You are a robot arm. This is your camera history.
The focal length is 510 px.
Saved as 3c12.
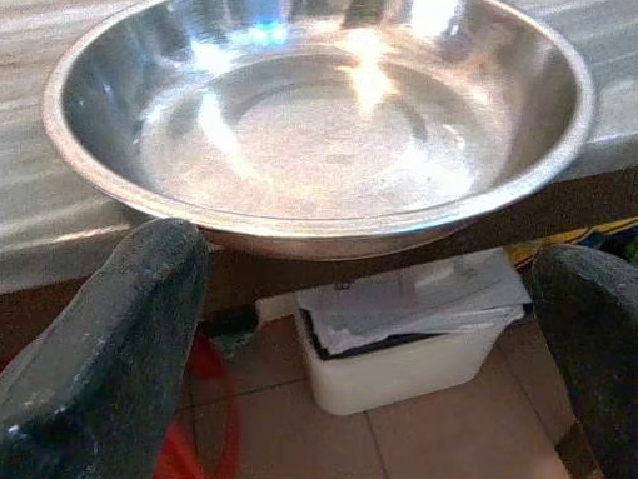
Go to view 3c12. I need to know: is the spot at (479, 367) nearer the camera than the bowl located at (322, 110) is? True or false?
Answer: false
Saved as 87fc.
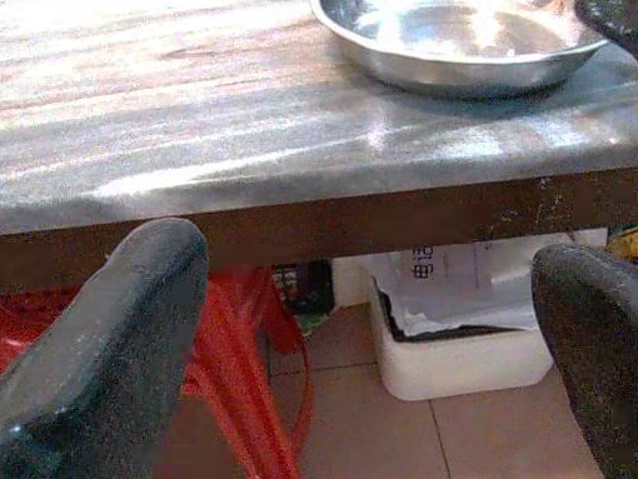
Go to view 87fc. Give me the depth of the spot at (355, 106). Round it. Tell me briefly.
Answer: It's about 23 cm away.
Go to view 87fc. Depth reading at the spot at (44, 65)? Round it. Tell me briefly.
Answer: The camera is 29 cm from the spot at (44, 65).
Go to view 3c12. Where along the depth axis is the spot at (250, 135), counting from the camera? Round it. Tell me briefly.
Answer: The spot at (250, 135) sits about 18 cm away.
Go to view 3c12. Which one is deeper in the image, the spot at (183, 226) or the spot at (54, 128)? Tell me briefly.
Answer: The spot at (54, 128).
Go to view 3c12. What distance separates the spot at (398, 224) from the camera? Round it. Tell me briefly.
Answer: Close to 12 cm.
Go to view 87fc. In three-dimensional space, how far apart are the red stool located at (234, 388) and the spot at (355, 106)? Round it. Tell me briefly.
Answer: It comes to 40 cm.
